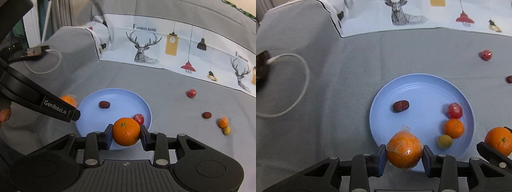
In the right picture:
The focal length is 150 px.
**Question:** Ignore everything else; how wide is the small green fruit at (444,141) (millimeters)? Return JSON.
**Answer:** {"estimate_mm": 27}

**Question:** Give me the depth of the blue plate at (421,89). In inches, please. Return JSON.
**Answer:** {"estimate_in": 12.5}

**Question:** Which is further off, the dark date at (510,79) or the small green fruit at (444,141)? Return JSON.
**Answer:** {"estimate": "dark date"}

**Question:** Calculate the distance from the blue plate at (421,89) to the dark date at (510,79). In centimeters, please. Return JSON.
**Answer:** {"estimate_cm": 26.5}

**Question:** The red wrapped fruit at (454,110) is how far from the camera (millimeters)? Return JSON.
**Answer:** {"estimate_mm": 279}

